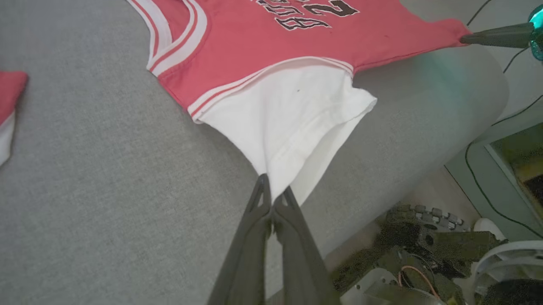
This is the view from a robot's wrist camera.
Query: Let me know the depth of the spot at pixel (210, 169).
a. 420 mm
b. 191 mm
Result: b.
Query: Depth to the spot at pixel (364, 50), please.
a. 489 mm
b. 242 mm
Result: b.
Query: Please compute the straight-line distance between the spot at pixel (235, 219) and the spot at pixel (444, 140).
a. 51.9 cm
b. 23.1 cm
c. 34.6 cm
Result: c.
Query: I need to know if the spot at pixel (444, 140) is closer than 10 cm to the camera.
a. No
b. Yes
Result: a.
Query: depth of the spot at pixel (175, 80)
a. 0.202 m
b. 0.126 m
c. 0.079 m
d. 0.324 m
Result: a.
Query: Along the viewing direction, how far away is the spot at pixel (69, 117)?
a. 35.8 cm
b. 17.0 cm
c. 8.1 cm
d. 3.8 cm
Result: b.
